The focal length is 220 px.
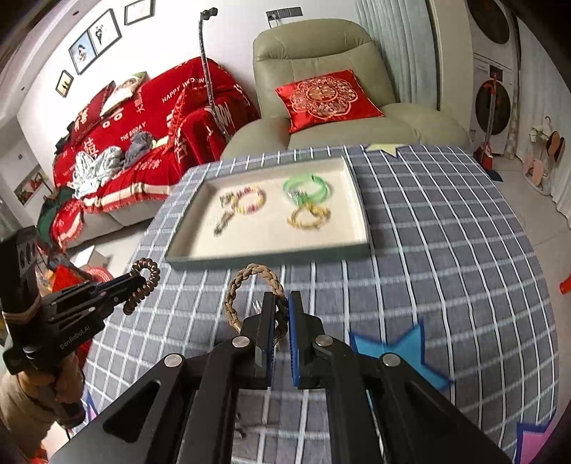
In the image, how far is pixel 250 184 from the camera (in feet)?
1.407

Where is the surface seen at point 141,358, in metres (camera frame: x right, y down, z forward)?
(-0.197, 0.164, 0.238)

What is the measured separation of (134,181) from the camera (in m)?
1.025

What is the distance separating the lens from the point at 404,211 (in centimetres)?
29.5

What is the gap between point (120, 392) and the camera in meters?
0.202

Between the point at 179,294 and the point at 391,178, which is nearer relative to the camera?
the point at 179,294

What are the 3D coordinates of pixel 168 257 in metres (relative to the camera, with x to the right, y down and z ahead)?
(-0.172, 0.021, 0.310)

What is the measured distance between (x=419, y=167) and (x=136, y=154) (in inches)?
63.01

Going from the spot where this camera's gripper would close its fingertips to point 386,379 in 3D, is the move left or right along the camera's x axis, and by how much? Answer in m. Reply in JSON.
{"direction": "right", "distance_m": 0.032}

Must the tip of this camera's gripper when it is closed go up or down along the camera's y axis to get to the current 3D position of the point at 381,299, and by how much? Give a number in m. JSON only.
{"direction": "down", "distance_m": 0.026}

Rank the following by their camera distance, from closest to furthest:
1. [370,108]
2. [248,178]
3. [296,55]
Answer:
[248,178], [370,108], [296,55]

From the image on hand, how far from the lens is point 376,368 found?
0.201ft

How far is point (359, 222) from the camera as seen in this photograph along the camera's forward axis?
0.943ft

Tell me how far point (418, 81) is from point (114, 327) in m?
1.462

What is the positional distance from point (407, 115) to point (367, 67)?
457mm

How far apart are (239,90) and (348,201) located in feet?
4.603

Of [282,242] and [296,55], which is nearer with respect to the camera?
[282,242]

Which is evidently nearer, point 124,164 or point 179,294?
point 179,294

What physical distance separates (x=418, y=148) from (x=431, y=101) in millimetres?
776

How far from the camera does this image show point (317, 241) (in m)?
0.297

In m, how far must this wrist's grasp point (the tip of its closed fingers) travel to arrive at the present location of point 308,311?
0.120

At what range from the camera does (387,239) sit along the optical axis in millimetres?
273

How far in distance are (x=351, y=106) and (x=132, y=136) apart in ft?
5.299

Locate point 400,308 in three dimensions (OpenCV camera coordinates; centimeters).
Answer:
(13.4, 7.2, 21.0)

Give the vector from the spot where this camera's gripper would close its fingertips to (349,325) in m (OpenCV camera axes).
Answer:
(0.073, 0.051, 0.086)

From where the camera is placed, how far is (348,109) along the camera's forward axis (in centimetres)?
75.7

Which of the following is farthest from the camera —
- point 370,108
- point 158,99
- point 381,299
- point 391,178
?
point 158,99
